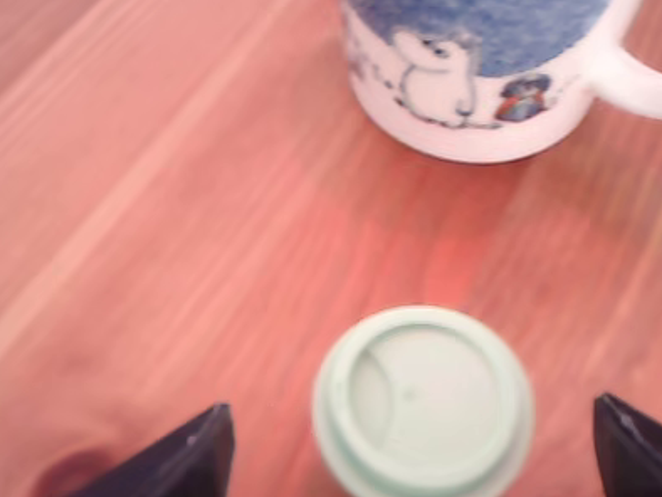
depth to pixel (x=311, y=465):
0.16 m
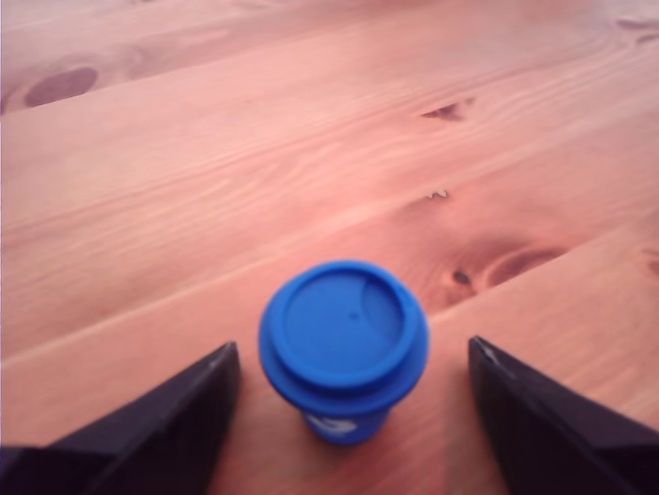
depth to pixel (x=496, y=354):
0.11 m
